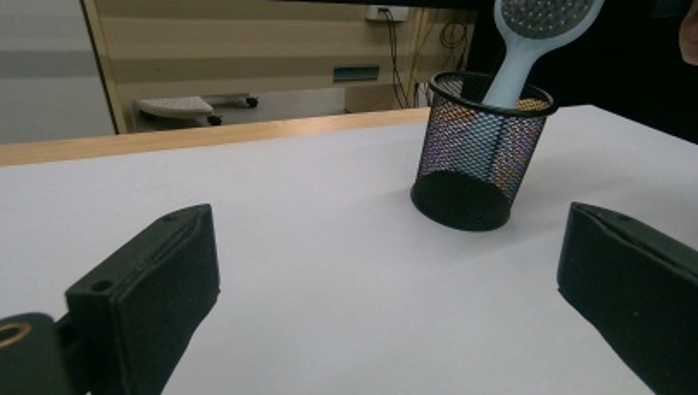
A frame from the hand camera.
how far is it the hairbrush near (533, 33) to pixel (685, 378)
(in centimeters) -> 26.6 centimeters.
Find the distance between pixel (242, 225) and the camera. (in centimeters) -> 26.7 centimeters.
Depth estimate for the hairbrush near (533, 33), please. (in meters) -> 0.270 meters.
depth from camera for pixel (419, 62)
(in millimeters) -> 1635 millimeters.
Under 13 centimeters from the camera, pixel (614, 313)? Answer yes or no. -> Yes.
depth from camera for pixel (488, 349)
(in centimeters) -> 19.8 centimeters.
